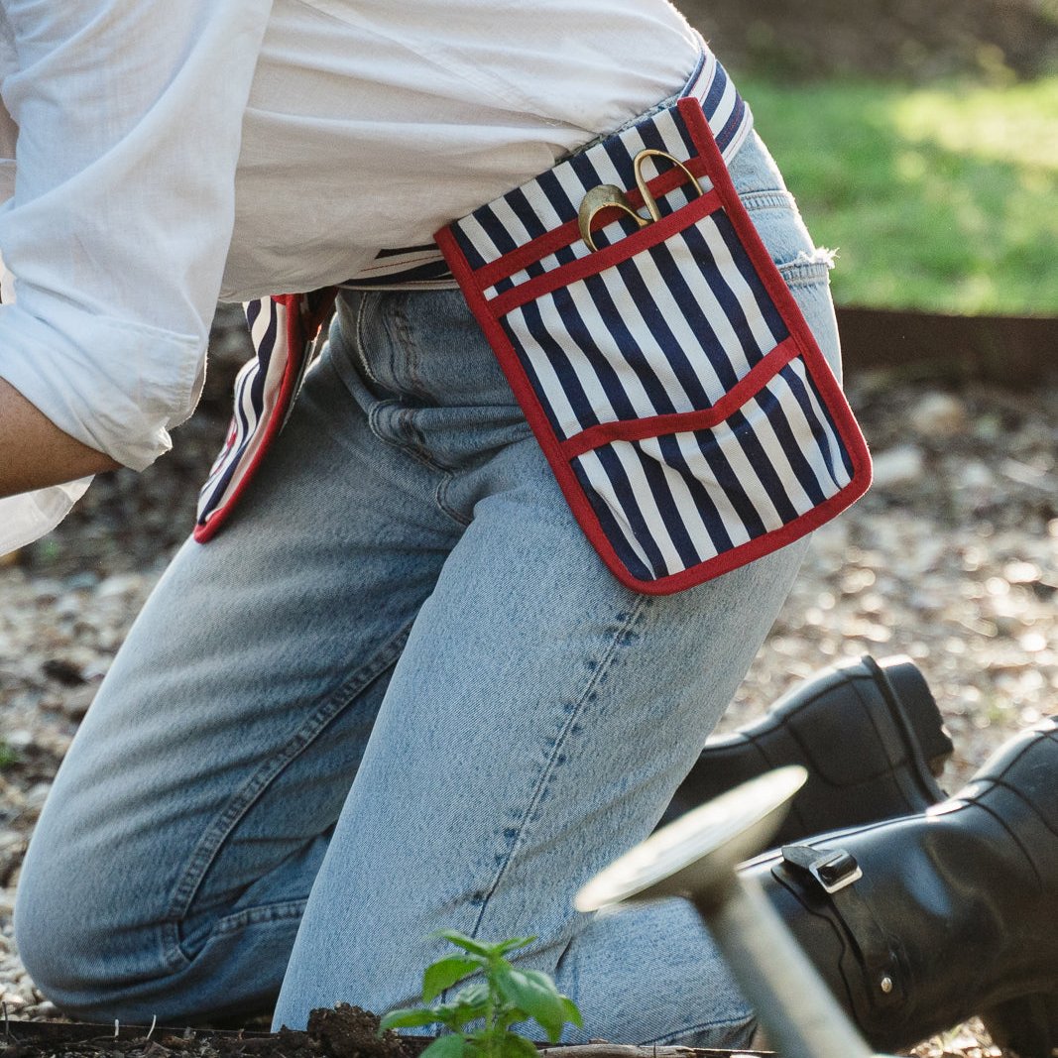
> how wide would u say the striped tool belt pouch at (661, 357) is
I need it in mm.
181 millimeters
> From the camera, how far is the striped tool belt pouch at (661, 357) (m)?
Maybe 1.473 meters.
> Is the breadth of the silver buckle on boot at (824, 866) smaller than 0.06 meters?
yes
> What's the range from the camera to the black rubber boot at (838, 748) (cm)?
Close to 181.4 centimeters.
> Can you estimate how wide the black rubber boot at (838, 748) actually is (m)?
Something like 0.121 meters.
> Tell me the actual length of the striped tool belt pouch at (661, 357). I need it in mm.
275 millimeters.
